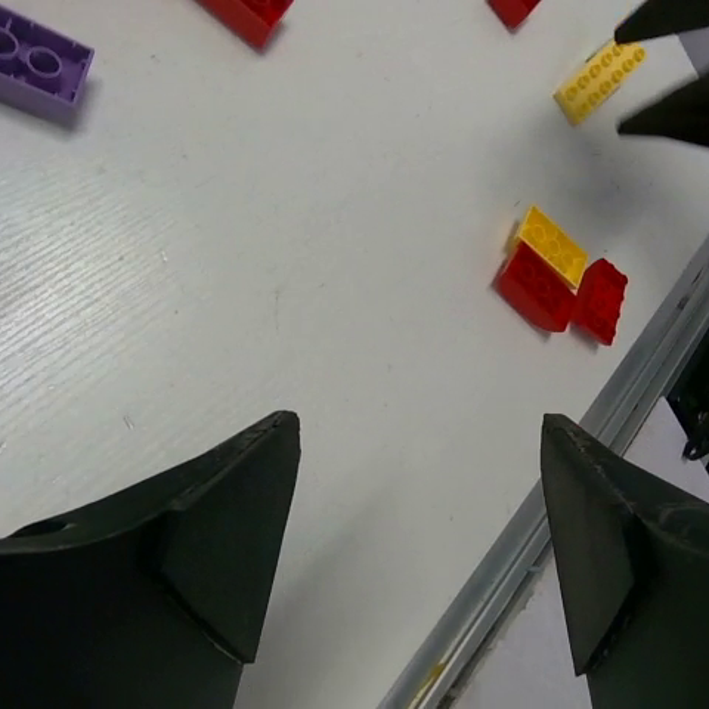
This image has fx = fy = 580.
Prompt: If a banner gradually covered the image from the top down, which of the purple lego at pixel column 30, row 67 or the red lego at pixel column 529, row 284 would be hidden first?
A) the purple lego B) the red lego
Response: A

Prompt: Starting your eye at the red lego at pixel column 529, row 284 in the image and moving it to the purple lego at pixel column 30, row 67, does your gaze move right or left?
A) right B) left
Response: B

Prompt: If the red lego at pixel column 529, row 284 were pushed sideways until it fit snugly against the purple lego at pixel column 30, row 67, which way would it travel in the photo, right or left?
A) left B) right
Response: A

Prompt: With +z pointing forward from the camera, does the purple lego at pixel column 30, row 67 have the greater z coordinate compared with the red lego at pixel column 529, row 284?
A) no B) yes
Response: A

